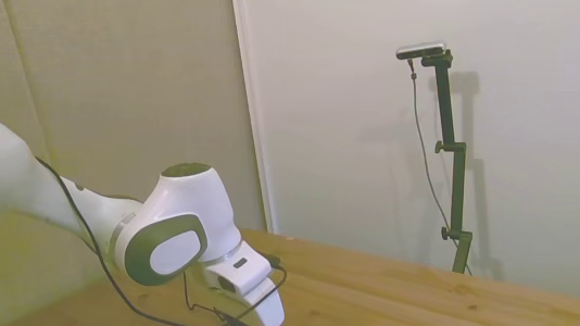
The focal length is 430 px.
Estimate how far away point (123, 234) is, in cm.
53.3
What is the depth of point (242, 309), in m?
0.63
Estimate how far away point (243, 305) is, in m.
0.62
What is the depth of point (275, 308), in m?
0.61
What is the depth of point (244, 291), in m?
0.58
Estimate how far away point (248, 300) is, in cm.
59.1
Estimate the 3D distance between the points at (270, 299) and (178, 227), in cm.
17.2
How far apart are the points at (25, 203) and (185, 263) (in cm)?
20.3
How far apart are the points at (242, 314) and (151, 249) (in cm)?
19.7
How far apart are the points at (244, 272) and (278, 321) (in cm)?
9.1
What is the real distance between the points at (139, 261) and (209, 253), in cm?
10.8
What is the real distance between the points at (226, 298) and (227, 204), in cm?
15.6
